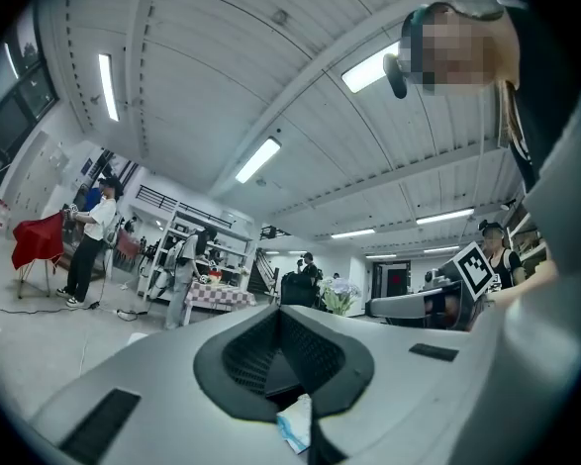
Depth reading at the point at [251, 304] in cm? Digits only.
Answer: 192
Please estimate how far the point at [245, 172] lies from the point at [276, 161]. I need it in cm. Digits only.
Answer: 59
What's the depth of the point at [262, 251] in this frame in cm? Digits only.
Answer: 510
